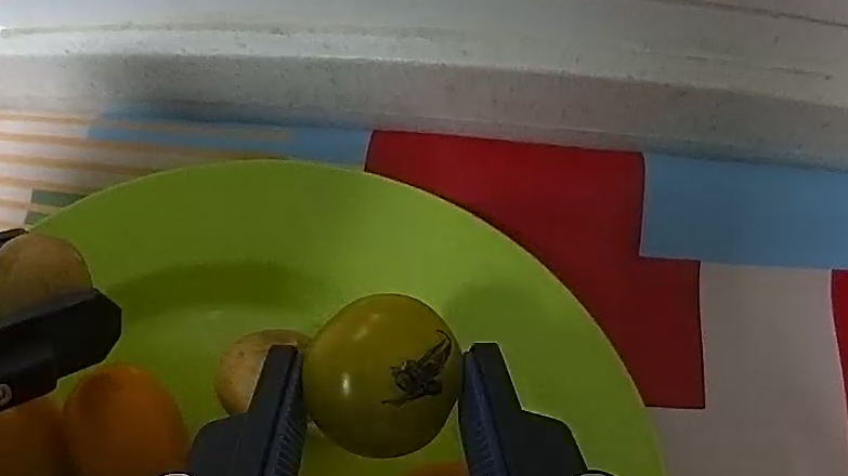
Depth comparison of the green tomato and the green plate: the farther is the green plate.
The width of the green tomato is 2.7 cm.
The real-world distance between the green plate at pixel (547, 306) and the green tomato at pixel (382, 388) is approximately 7.0 cm.
